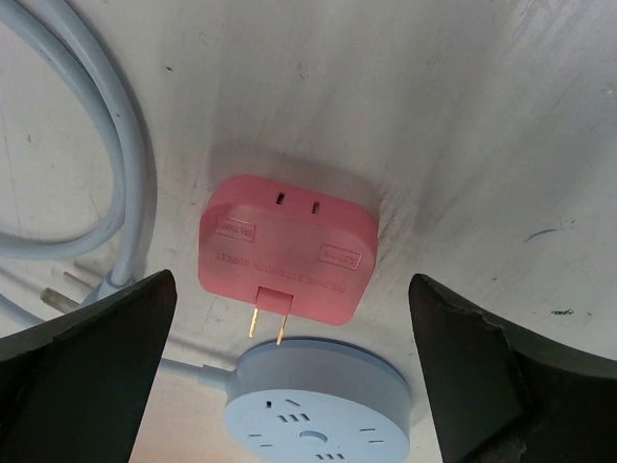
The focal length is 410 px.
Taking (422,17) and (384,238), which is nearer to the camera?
(422,17)

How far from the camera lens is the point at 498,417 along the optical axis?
0.267ft

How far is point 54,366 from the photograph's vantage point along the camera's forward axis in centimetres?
8.1

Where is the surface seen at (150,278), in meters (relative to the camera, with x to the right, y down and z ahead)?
(-0.053, 0.016, 0.138)

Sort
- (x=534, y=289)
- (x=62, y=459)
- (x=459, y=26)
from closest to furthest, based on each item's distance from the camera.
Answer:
1. (x=62, y=459)
2. (x=459, y=26)
3. (x=534, y=289)

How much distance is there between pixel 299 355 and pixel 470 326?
11.8 centimetres

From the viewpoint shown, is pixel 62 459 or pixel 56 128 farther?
pixel 56 128

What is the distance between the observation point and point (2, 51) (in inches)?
5.30

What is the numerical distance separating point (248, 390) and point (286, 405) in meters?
0.020

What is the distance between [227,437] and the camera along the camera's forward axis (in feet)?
1.003

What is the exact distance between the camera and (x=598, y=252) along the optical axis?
147 millimetres

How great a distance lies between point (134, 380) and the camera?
0.117 metres

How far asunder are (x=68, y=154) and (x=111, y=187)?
0.019 m

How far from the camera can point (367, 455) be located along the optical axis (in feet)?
0.719

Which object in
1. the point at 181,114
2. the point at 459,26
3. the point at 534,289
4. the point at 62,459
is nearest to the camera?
the point at 62,459

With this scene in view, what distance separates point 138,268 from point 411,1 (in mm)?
159

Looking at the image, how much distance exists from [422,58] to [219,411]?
256 millimetres

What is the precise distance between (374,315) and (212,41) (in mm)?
129

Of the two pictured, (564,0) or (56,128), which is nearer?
(564,0)

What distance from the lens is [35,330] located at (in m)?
0.093

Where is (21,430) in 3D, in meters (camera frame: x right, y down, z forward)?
(-0.051, 0.035, 0.072)

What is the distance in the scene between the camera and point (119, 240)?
0.607ft

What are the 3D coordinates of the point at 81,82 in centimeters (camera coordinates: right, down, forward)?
(-7.3, -4.8, 13.3)
